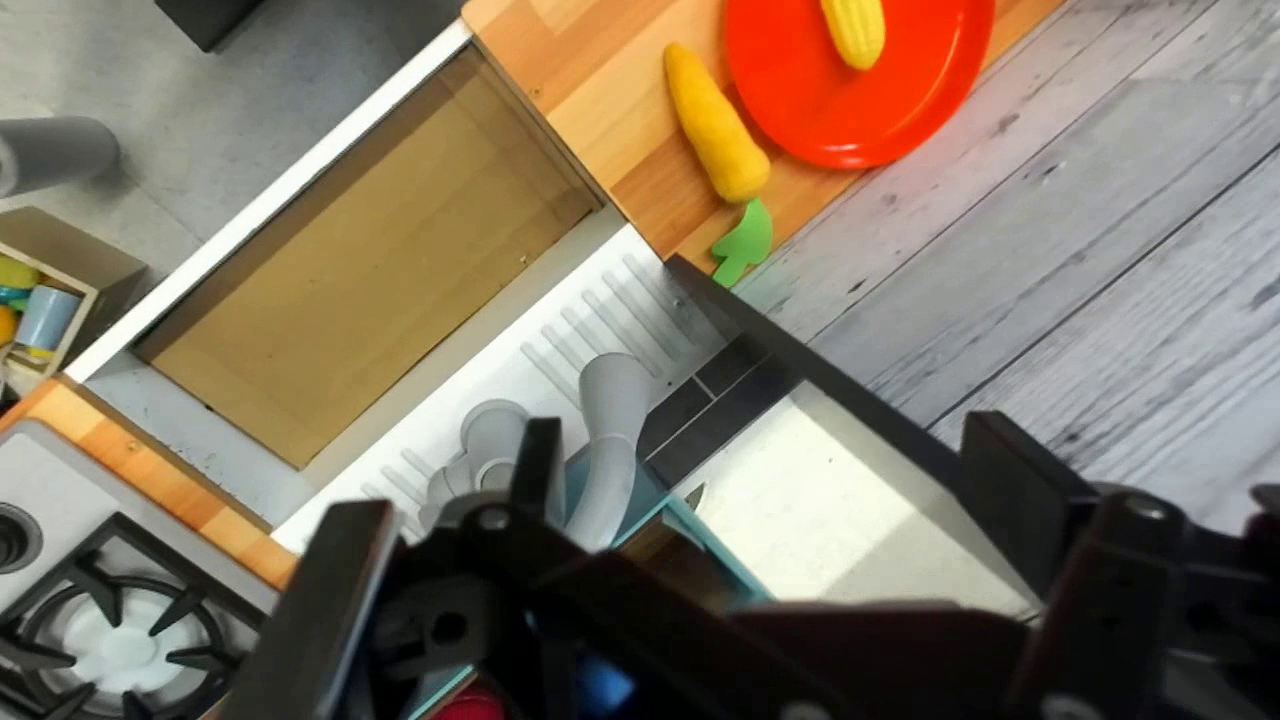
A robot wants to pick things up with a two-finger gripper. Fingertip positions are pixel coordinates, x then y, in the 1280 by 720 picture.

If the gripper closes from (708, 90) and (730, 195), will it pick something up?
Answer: No

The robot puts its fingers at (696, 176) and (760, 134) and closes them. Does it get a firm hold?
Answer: Yes

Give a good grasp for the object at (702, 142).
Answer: [[686, 170], [753, 117]]

